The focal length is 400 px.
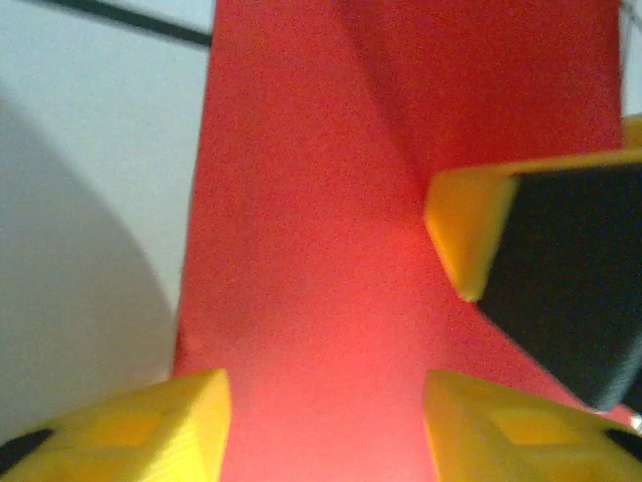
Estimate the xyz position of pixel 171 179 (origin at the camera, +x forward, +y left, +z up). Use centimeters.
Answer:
(8.6, 3.2, 1.4)

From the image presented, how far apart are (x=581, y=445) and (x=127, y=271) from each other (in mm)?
87

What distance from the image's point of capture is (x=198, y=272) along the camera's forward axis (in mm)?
92

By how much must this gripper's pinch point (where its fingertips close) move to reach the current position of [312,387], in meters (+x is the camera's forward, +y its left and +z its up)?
(0.027, 0.003, -0.010)

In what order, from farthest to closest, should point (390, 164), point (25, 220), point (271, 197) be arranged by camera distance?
point (390, 164) → point (271, 197) → point (25, 220)

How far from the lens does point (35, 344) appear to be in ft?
0.24

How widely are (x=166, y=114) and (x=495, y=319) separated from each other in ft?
0.30

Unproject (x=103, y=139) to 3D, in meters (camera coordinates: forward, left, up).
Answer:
(0.076, 0.042, 0.020)

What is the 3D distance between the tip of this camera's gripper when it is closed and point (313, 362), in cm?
2.6

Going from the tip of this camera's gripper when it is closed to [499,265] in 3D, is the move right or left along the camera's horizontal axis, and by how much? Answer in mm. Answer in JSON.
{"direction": "right", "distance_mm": 41}

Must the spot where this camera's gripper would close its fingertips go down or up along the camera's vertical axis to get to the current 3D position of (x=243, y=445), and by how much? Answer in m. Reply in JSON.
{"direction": "down", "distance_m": 0.020}

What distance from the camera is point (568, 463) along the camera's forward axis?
0.06m

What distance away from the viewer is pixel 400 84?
0.13 meters

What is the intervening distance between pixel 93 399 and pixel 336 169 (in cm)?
8.2

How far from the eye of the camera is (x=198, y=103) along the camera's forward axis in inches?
3.44

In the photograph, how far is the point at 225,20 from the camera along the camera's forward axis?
3.50 inches

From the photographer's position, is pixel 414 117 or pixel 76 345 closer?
pixel 76 345

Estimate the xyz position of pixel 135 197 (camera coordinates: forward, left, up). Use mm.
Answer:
(82, 38, 9)

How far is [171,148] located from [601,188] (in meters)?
0.09

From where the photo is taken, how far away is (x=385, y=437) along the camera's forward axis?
0.486ft

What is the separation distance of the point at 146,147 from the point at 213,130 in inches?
0.61

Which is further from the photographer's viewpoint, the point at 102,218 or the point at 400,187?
the point at 400,187

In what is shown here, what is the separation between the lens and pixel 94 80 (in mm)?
74

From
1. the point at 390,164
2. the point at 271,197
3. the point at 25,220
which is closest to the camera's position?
the point at 25,220

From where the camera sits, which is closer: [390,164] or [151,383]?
[151,383]

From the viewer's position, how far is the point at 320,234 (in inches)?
4.53

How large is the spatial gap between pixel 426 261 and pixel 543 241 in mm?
65
